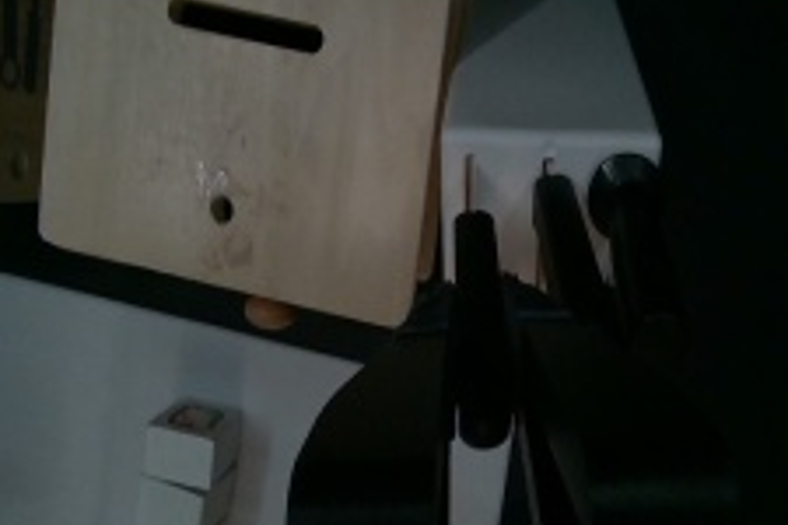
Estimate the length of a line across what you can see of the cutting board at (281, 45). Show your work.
Physical span ≈ 14.5 cm
Opposite edges: (57, 22), (444, 62)
Span in pixels = √((444 − 57)² + (62 − 22)²) = 389 px
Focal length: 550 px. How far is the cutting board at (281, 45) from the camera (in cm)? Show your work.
Depth = focal length × physical span / span in pixels = 550 × 14.5 / 389 = 20.5 cm
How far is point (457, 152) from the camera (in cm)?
18.0
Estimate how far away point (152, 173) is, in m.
0.206
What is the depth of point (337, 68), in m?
0.198
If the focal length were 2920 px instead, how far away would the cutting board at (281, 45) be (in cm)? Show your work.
Depth = focal length × physical span / span in pixels = 2920 × 14.5 / 389 = 108.8 cm
